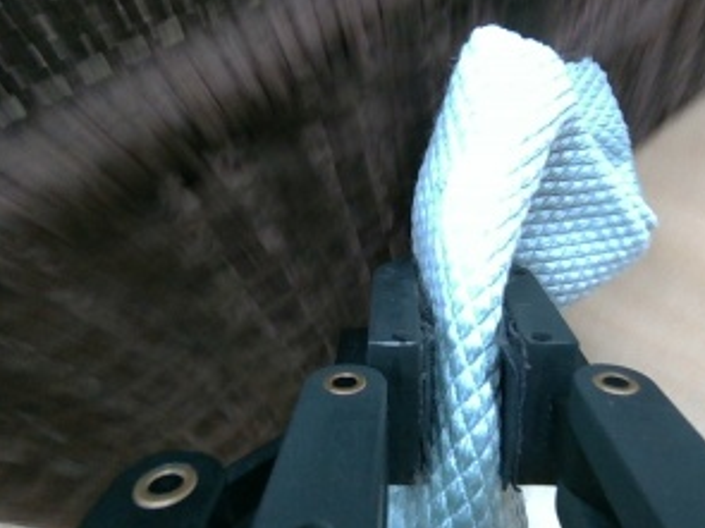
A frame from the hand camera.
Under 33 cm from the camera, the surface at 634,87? yes
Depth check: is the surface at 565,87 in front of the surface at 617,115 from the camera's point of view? yes
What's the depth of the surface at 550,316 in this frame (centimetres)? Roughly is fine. 8
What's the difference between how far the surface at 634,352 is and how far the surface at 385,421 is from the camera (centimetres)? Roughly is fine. 10
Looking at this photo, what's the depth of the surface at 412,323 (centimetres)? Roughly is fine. 8
